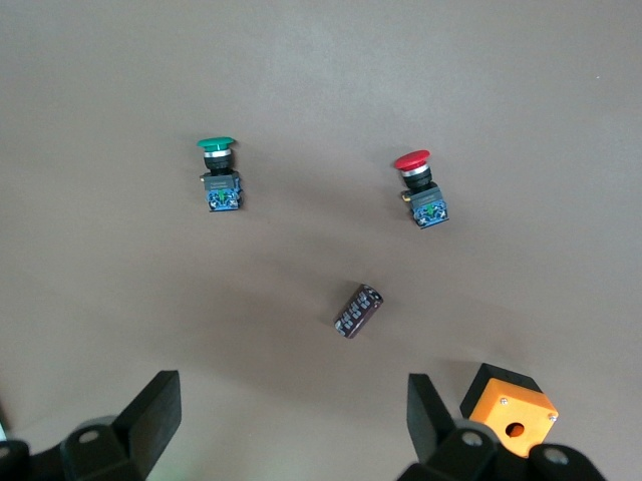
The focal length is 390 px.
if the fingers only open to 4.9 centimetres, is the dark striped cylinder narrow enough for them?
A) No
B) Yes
B) Yes
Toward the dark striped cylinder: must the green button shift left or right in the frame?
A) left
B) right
B) right
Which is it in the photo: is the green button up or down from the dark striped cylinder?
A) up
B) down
A) up
